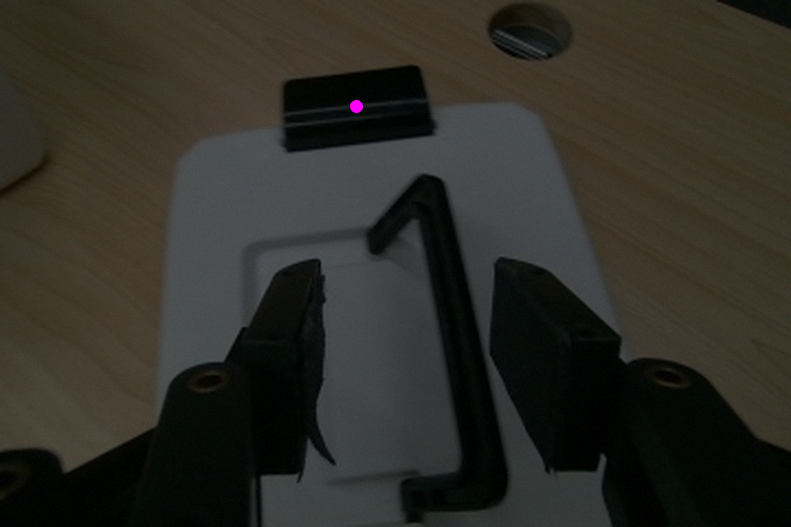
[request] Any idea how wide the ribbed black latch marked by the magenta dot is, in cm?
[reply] ~3.4 cm
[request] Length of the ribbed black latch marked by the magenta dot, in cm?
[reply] ~6.5 cm
